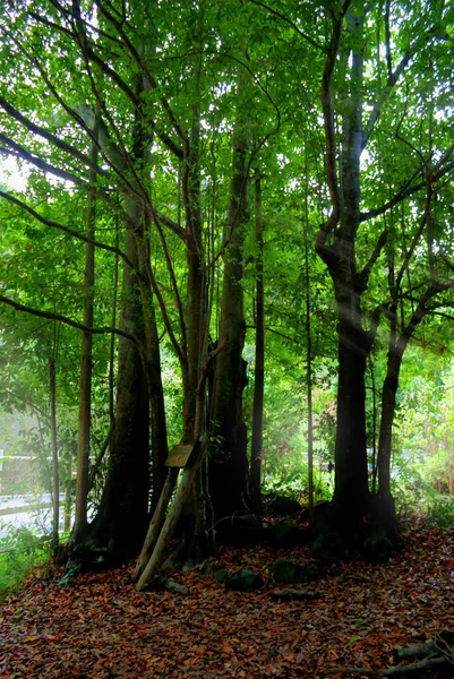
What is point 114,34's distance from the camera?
515 centimetres

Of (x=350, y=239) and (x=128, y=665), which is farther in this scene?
(x=350, y=239)

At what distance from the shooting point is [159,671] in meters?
3.71

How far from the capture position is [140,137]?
272 inches

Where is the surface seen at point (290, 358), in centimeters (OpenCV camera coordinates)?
(119, 35, 949)

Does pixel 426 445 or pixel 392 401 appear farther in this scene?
pixel 426 445

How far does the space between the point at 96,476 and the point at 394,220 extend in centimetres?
561

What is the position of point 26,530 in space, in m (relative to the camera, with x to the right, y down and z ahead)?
(-2.98, 2.83, 7.54)

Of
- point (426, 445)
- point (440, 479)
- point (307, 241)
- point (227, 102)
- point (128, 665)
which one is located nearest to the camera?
point (128, 665)

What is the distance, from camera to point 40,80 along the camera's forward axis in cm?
661

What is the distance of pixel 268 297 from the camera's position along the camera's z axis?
8.52 m

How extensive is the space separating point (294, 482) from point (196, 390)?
19.4 feet

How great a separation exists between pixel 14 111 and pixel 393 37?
523cm

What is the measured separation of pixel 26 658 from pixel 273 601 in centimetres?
224

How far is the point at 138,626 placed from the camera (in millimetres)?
4578

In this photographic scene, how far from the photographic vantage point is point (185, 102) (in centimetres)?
464

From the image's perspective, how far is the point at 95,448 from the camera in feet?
25.5

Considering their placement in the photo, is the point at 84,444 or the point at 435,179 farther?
the point at 84,444

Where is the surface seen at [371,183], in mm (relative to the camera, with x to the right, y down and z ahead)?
(1952, -2097, 6840)

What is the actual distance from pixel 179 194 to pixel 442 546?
523 cm

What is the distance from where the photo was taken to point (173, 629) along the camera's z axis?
441 cm

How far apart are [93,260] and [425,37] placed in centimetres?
459

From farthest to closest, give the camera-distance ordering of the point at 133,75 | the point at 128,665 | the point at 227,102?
the point at 133,75 > the point at 227,102 > the point at 128,665
